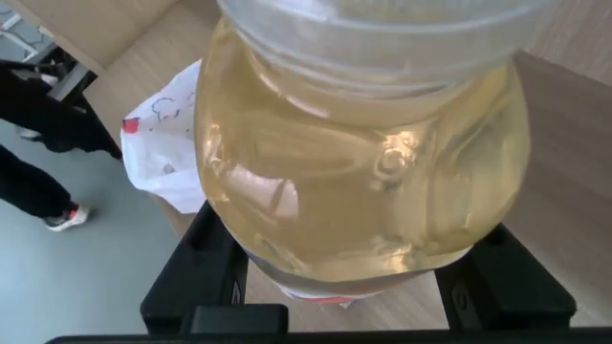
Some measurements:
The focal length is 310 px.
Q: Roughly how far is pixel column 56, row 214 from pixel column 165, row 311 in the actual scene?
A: 1.69 metres
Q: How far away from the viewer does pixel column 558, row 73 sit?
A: 0.35 metres
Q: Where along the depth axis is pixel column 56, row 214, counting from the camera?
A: 1.36 metres
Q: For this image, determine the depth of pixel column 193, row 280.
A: 0.07 metres
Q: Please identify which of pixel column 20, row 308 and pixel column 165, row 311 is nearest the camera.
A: pixel column 165, row 311
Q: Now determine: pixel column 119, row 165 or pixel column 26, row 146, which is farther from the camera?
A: pixel column 26, row 146
